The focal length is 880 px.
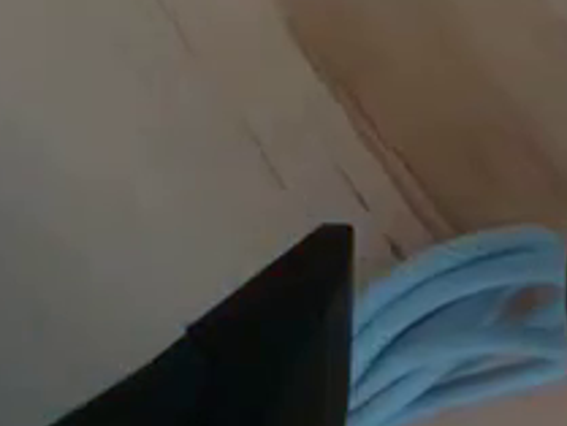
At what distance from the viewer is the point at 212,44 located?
0.140 m

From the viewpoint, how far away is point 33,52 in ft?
0.485

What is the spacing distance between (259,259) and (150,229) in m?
0.019

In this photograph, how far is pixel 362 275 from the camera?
14.8 cm

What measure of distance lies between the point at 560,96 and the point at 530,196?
1.7cm

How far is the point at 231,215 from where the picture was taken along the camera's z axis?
150mm

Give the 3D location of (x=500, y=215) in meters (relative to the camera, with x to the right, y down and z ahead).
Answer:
(0.035, 0.000, 0.139)

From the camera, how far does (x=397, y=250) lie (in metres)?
0.145

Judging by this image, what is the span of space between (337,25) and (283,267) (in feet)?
0.181

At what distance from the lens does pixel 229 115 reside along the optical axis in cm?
14.4

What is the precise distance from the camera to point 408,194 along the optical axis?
142 mm

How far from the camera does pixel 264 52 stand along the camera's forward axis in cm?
13.9

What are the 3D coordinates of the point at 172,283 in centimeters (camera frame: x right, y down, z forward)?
(-1.8, 1.2, 15.7)

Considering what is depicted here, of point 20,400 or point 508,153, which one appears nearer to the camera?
point 508,153

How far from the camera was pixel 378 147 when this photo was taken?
0.140 meters

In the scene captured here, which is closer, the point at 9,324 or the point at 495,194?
the point at 495,194

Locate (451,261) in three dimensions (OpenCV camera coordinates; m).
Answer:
(0.026, 0.007, 0.132)

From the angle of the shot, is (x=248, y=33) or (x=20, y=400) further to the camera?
(x=20, y=400)

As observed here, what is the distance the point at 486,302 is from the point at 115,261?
2.54 inches

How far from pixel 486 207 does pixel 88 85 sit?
0.223 feet

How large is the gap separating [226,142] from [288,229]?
0.058ft
